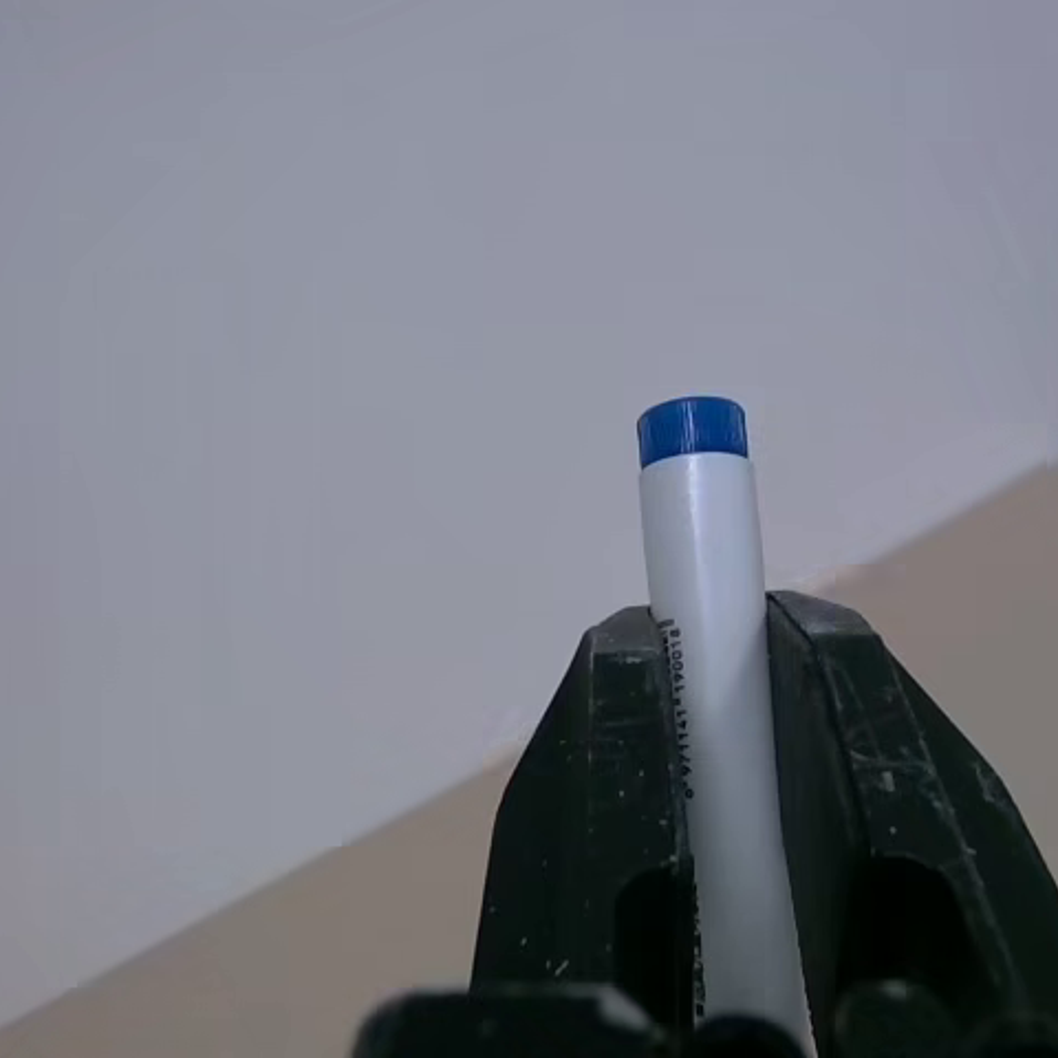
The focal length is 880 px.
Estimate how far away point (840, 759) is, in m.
0.066
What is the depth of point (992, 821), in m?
0.062
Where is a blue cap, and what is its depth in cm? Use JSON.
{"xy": [691, 424], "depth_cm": 10.1}
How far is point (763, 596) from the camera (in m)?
0.097
